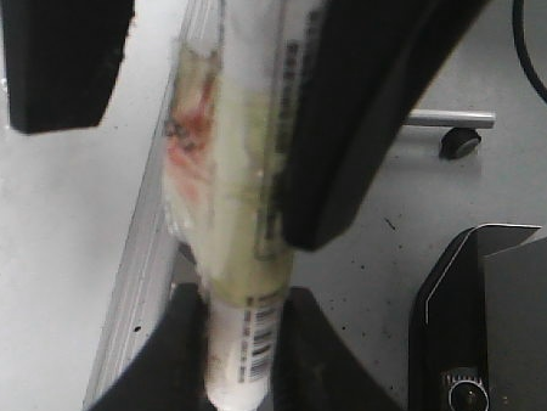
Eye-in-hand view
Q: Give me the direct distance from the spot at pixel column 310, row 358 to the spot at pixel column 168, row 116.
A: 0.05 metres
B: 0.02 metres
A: A: 0.05 metres
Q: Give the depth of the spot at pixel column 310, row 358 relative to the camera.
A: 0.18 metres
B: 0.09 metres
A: B: 0.09 metres
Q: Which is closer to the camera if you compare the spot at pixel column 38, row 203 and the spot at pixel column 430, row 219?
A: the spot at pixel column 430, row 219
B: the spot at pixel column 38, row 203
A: B: the spot at pixel column 38, row 203
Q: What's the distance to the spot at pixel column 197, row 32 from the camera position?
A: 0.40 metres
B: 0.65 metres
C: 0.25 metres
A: C: 0.25 metres
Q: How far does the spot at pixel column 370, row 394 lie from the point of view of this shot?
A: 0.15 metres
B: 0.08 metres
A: B: 0.08 metres
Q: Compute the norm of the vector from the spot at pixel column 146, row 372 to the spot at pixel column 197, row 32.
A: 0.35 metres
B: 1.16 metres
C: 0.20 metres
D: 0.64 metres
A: C: 0.20 metres
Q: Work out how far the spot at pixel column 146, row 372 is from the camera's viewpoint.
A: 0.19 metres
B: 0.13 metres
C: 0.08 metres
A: C: 0.08 metres
